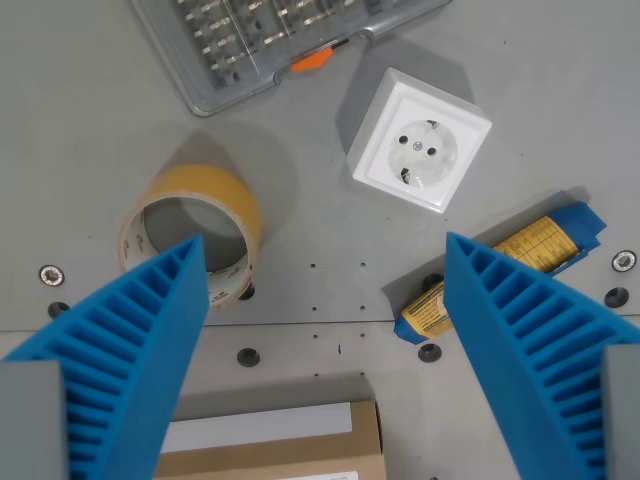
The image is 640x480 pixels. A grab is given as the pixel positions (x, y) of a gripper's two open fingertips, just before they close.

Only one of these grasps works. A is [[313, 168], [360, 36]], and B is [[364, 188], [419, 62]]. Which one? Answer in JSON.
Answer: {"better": "B", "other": "misses"}

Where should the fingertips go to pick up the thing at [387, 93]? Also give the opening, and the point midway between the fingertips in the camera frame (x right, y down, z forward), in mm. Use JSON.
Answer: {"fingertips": [[351, 111], [473, 163]], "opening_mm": 84, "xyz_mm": [56, -67, 374]}

